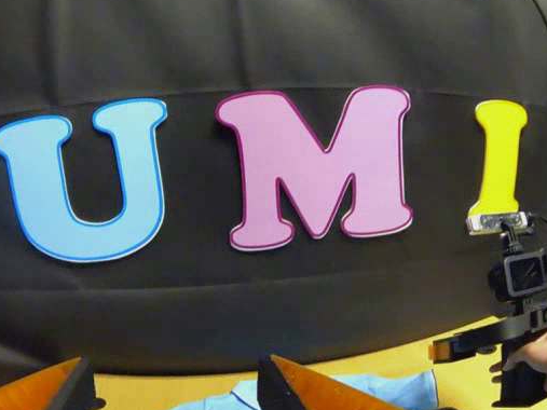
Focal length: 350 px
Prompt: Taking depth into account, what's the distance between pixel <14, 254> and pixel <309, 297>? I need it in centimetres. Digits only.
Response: 55.6

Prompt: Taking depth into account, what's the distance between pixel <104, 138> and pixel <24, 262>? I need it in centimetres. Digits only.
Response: 29.9

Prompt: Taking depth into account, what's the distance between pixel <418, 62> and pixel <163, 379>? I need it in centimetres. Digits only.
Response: 89.5

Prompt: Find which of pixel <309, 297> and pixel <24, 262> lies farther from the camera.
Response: pixel <309, 297>

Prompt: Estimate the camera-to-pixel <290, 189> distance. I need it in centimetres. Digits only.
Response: 57.1

